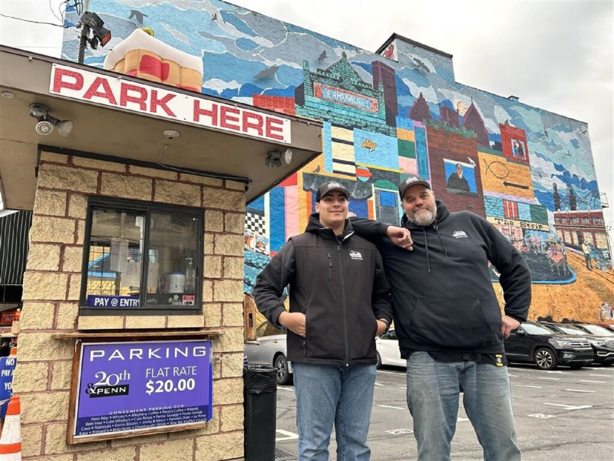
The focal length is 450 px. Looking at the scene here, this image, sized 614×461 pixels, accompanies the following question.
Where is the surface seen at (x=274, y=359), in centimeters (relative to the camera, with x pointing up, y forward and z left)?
(-313, 1088, 78)

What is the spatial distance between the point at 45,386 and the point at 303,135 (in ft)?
10.3

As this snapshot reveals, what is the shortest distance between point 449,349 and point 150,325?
284 cm

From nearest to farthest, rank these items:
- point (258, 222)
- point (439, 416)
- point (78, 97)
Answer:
point (439, 416) → point (78, 97) → point (258, 222)

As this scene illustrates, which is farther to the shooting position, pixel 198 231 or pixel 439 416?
pixel 198 231

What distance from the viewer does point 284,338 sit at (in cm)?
1083

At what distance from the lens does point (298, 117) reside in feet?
14.1

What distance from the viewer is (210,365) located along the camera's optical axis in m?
4.43

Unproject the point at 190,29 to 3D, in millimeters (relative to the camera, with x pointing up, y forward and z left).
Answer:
(7510, 16703, 4354)

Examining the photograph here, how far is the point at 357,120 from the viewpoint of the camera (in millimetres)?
19875

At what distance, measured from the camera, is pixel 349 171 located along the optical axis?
62.4 feet

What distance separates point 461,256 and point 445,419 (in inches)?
38.0

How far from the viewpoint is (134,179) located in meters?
4.45

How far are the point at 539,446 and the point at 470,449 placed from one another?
86 centimetres

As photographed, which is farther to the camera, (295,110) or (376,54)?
(376,54)

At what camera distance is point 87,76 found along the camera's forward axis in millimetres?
3414

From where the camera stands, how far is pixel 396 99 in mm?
21641

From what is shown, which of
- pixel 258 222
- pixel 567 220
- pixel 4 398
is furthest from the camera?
pixel 567 220

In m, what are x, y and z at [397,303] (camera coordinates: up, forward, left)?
(-0.47, 2.86, -0.58)

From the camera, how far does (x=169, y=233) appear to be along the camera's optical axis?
4.60 metres

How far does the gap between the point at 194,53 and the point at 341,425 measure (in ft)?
54.0

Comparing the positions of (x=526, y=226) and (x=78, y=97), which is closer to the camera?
(x=78, y=97)

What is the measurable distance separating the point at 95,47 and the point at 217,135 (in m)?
4.52
